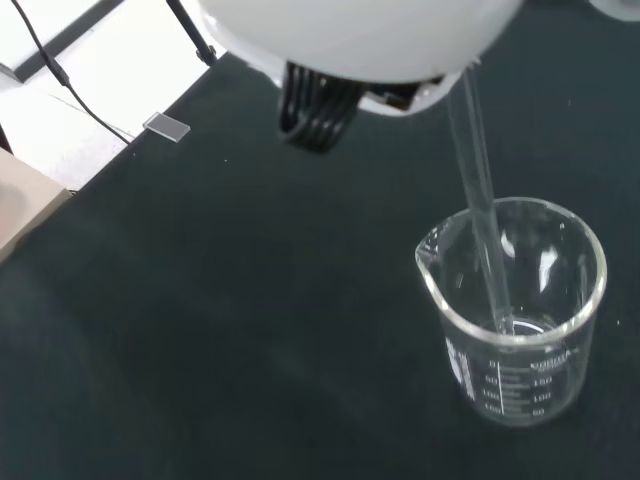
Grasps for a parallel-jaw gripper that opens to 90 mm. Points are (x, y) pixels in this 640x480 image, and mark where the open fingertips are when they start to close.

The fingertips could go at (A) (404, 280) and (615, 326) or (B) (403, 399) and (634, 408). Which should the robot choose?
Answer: A

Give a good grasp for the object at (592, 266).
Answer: [[402, 299], [621, 297]]

